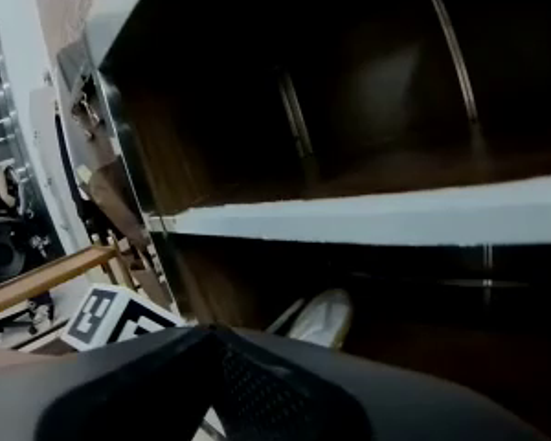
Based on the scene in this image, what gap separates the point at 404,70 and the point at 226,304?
1.742 ft

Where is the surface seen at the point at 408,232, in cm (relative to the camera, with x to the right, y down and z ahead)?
(8.0, 0.8, 16.5)

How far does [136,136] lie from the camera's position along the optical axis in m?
0.351

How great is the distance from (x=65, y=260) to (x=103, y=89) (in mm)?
781

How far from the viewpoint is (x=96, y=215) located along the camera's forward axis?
1.382 m

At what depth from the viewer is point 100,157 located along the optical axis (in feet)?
1.654

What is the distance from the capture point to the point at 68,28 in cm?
152.5

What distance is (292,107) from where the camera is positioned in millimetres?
627

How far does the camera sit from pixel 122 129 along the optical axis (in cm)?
33.3

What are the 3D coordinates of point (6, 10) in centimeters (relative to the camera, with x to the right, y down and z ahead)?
(-301.4, -241.9, 170.9)

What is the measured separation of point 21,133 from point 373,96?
11.000ft

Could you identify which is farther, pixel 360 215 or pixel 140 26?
pixel 140 26

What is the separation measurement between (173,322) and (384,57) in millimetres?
547

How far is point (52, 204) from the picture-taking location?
2.360 meters

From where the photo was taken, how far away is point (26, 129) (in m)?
2.136

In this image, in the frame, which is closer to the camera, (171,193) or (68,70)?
(171,193)

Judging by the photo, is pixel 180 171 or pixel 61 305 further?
pixel 61 305
